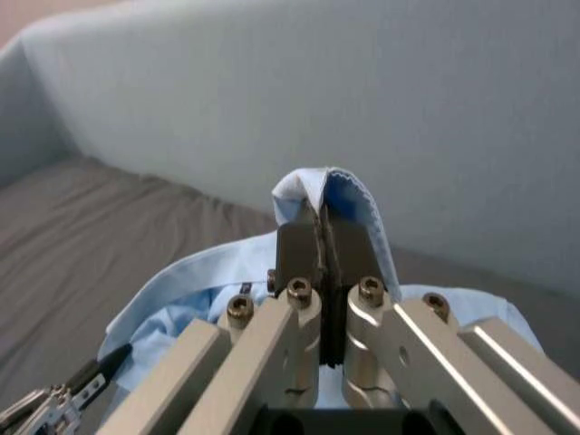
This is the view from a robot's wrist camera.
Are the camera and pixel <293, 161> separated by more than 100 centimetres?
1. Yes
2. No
2. No
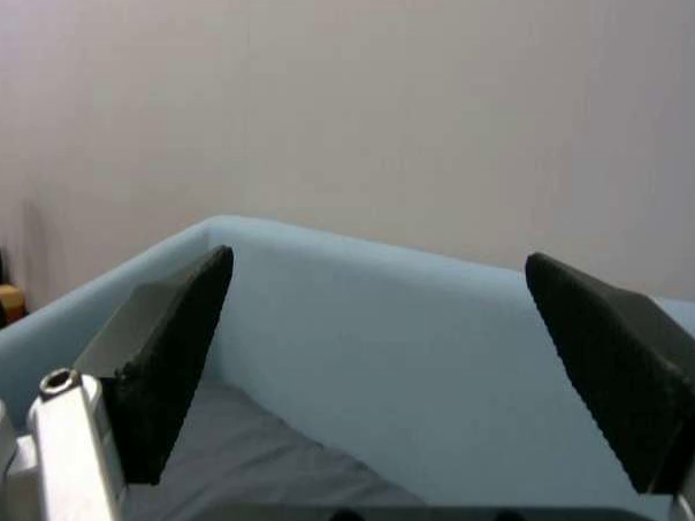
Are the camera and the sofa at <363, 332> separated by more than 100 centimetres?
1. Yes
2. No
2. No
